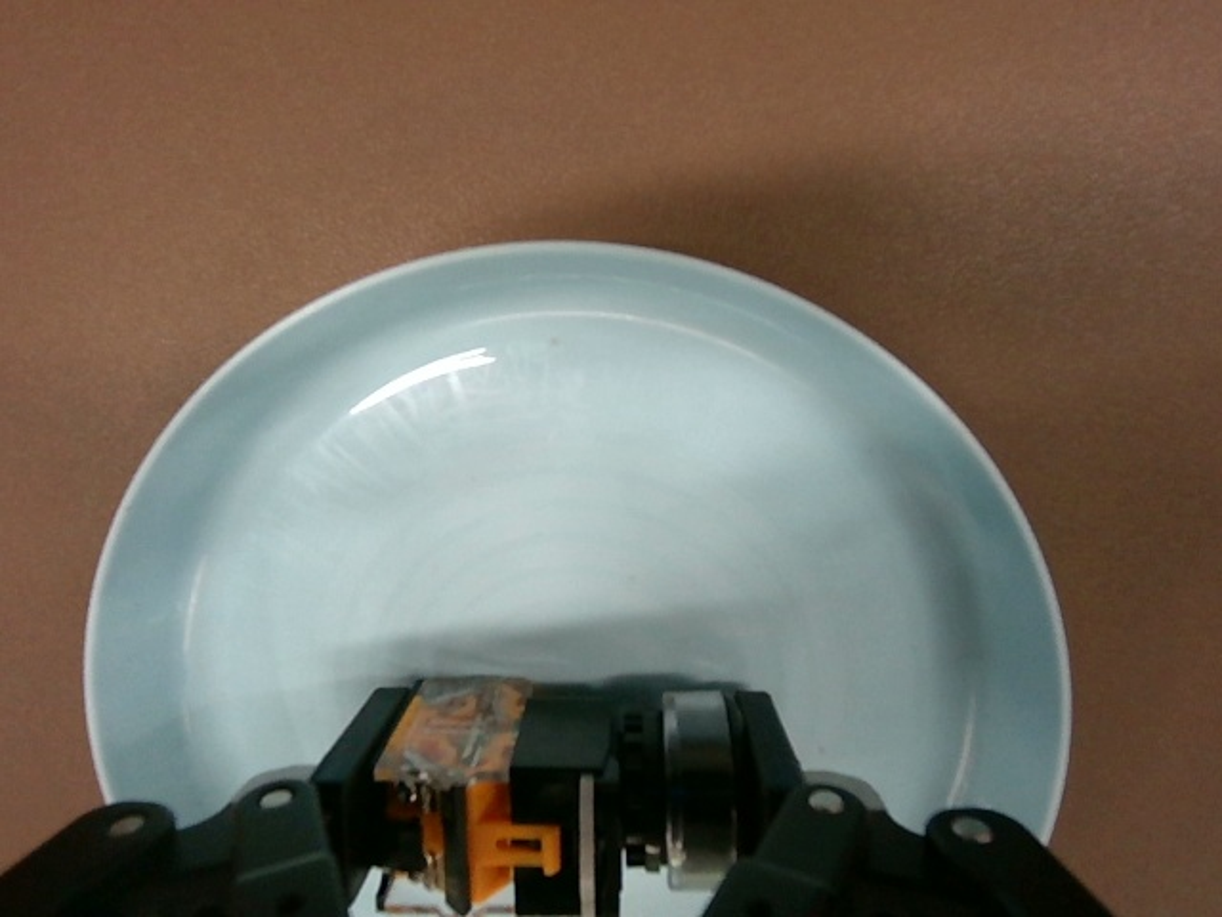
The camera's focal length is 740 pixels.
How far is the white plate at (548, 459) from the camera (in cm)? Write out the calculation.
Physical span ~ 16.4 cm
Edges: (114, 526), (1036, 545)
Span in pixels = sqrt((1036 - 114)**2 + (545 - 526)**2) = 922 px
Distance from the camera = focal length * physical span / span in pixels = 740 * 16.4 / 922 = 13.2 cm
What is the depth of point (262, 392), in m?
0.134
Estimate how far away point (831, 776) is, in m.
0.130
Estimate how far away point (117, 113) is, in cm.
13.6
